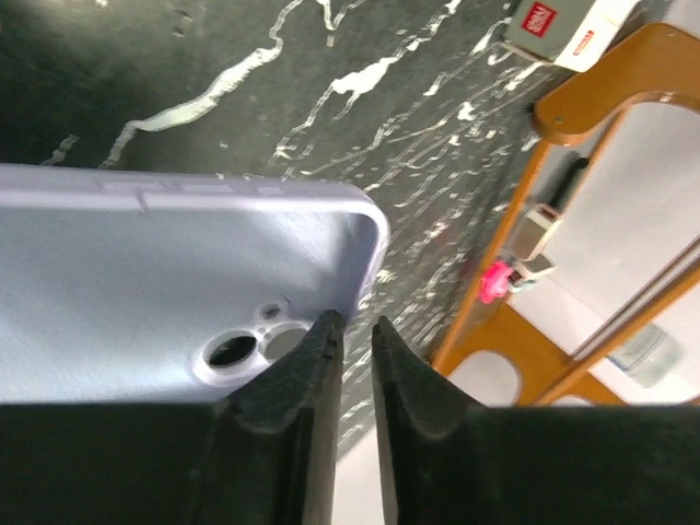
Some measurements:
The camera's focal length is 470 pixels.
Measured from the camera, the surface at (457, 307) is 611 millimetres away.
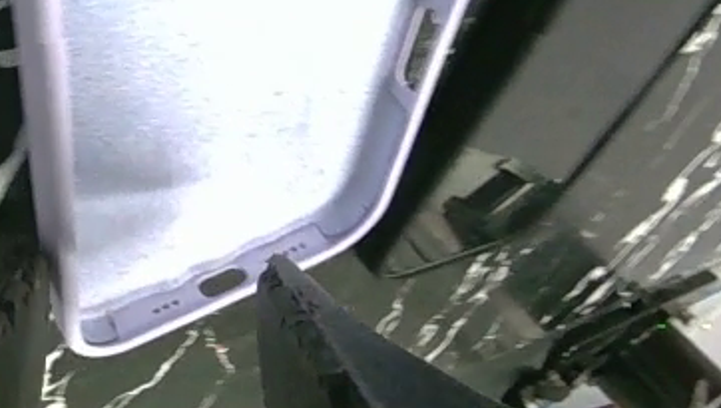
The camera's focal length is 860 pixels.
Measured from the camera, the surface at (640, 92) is 255 millimetres away.
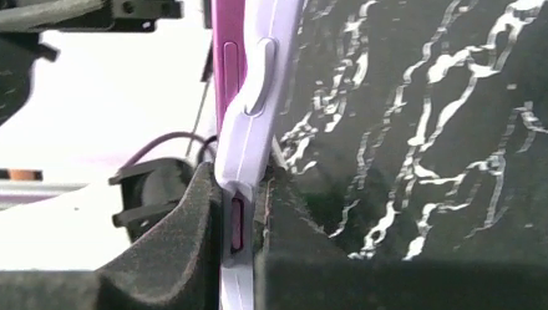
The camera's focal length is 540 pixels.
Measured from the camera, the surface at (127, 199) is 455 millimetres away.
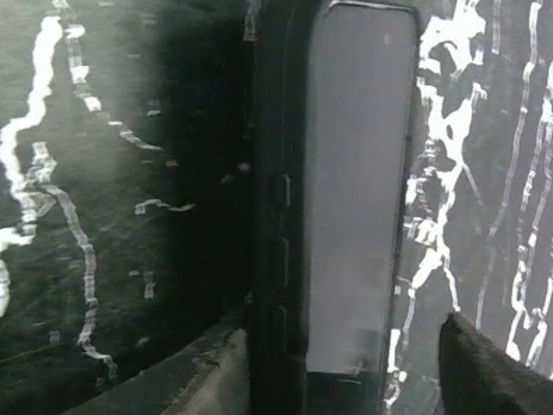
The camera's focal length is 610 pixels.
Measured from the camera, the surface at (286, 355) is 124 millimetres away.
